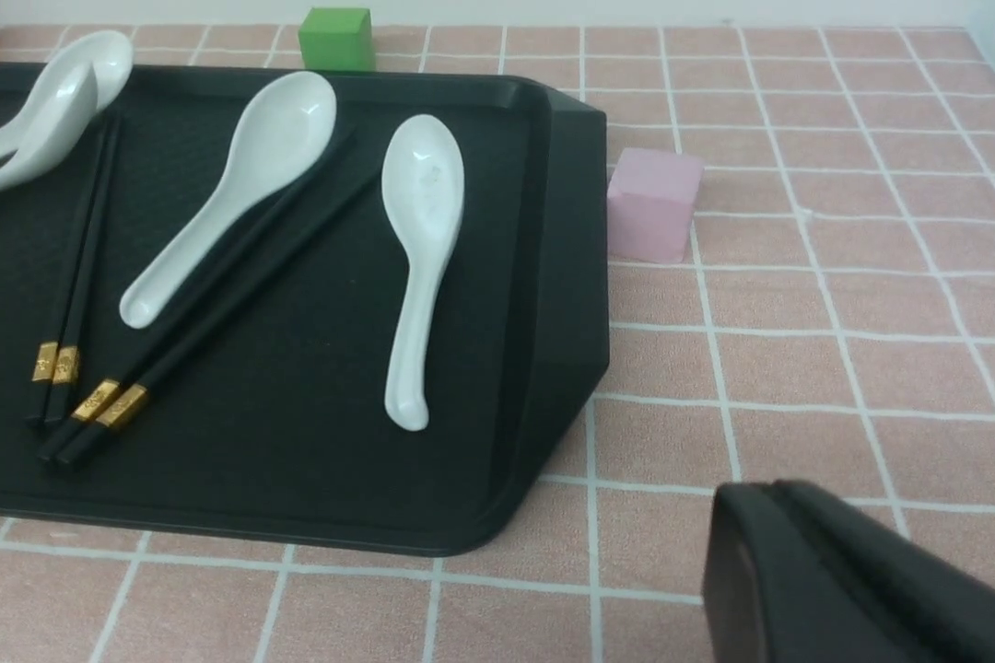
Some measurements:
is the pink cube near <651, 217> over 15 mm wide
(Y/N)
Y
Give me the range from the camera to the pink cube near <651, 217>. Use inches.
14.0 in
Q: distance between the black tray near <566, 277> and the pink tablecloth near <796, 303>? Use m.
0.104 m
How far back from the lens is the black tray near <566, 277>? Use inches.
12.4 in
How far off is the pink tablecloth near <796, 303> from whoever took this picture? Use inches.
13.6 in
